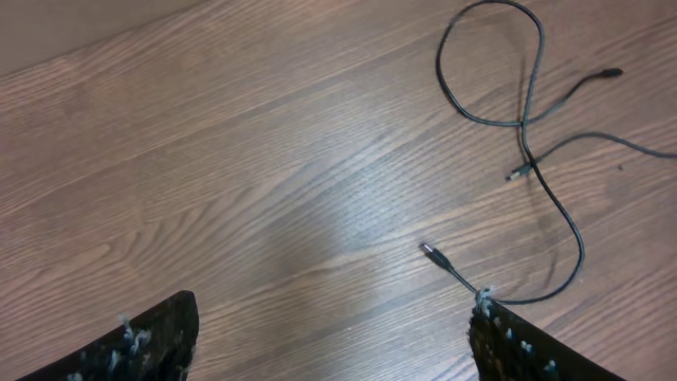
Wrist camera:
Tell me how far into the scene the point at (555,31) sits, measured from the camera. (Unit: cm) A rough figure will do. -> 45 centimetres
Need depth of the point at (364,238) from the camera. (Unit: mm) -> 420 millimetres
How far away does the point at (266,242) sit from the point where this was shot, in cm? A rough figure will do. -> 42 centimetres
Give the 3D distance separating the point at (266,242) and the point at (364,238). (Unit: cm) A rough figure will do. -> 12 centimetres
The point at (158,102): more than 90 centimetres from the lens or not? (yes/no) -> no
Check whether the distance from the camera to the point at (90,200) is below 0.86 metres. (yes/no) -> yes
